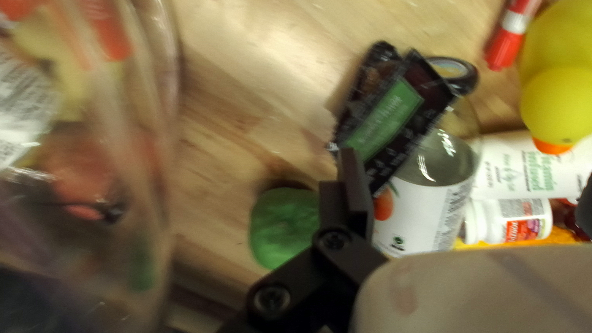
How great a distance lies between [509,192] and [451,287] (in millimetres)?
283

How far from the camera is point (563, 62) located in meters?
0.236

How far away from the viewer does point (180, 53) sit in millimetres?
286

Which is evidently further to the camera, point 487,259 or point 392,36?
point 392,36

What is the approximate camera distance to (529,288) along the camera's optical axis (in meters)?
0.069

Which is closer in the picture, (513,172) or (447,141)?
(447,141)

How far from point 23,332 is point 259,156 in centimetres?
33.1

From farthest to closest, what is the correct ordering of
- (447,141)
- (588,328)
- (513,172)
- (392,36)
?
(513,172)
(392,36)
(447,141)
(588,328)

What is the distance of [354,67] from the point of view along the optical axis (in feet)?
0.946

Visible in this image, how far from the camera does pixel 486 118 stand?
311mm

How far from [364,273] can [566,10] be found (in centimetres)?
22.7

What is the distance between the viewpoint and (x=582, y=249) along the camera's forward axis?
7.6 cm

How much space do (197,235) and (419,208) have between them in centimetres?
22.8

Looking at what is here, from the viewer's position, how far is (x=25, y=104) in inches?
7.52

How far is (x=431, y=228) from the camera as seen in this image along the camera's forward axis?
276mm

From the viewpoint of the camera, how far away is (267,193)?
336mm

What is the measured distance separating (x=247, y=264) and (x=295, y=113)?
0.192m

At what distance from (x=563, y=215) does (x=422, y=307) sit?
1.181 feet

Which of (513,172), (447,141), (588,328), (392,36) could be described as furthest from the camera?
(513,172)

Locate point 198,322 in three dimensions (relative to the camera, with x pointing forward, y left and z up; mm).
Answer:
(501, 120, -192)

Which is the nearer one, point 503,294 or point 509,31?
point 503,294

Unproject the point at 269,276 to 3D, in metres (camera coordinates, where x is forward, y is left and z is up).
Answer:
(0.098, 0.006, -0.027)

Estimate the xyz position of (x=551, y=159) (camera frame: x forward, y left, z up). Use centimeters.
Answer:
(27.7, -17.9, 0.5)
